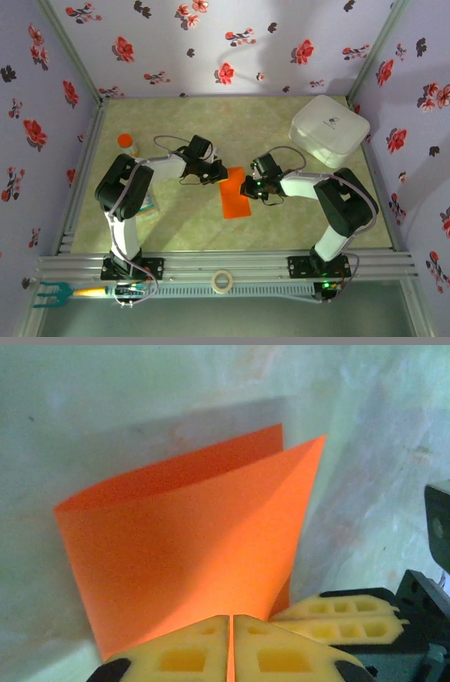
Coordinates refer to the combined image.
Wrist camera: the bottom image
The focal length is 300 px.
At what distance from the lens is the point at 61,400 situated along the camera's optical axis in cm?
7.1

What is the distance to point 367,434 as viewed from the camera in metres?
0.189

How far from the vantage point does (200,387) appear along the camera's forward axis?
9.7cm

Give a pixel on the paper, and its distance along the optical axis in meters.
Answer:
(190, 540), 0.105 meters

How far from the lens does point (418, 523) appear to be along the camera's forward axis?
33.8 cm

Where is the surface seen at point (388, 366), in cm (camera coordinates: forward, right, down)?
(18.7, 10.3, -9.2)

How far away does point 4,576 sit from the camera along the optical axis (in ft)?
0.235

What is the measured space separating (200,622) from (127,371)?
0.071 metres

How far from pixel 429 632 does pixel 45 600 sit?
0.487ft

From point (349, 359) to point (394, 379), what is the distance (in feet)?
0.213

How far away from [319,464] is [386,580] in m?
0.208

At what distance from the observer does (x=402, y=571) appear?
33.6cm

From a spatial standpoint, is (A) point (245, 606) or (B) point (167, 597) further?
(A) point (245, 606)

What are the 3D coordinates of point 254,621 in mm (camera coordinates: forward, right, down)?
(83, 8, 30)

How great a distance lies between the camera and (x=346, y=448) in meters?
0.174

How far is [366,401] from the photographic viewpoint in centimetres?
17.7

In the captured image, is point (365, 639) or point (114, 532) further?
point (365, 639)
